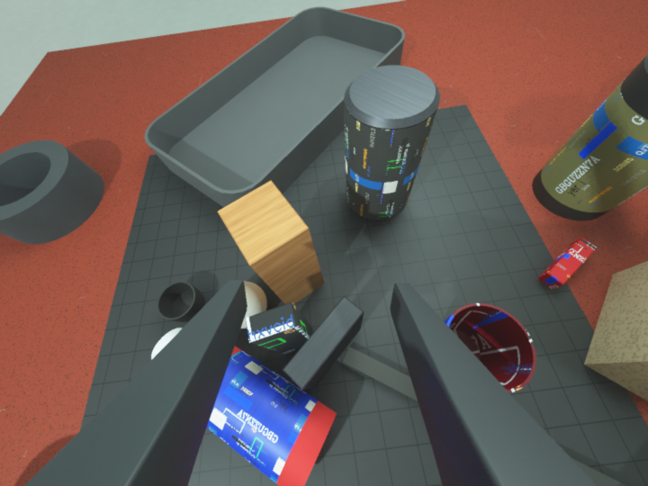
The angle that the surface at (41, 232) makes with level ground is 90°.
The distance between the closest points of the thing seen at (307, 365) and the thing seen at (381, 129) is 0.10 m.
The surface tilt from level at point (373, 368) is 0°.
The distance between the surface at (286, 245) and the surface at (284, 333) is 0.05 m.
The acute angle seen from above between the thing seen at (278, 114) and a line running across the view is 53°.
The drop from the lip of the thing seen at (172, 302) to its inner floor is 0.02 m.
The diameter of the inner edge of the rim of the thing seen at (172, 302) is 0.03 m.
